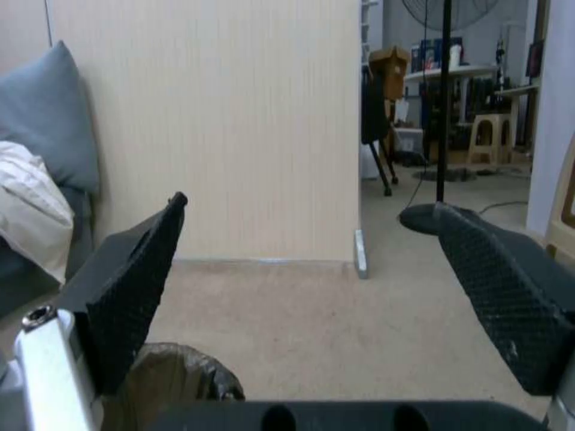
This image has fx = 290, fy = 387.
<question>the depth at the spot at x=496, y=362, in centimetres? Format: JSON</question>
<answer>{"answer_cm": 68.7}</answer>
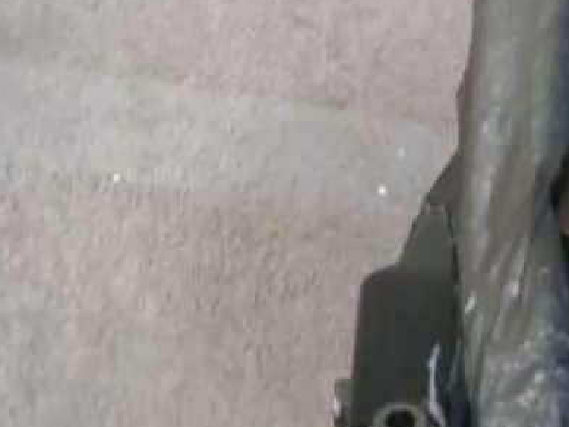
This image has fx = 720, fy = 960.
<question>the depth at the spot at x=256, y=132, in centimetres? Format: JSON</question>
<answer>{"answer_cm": 34.8}</answer>
